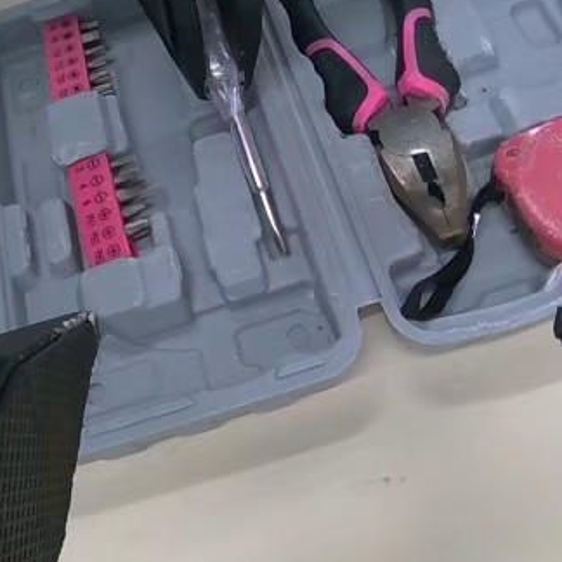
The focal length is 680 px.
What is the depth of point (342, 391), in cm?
21.9
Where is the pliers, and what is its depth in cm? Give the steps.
Pixel: (415, 143)
Endpoints: (327, 112), (453, 66)
Span in the image = √((453 − 327)² + (112 − 66)²) = 134 px
Physical span ≈ 4.9 cm
Distance = focal length × physical span / span in the image = 680 × 4.9 / 134 = 24.9 cm
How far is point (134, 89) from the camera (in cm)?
27.8
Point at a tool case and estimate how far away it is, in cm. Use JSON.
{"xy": [221, 330], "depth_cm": 22.7}
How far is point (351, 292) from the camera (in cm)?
21.7
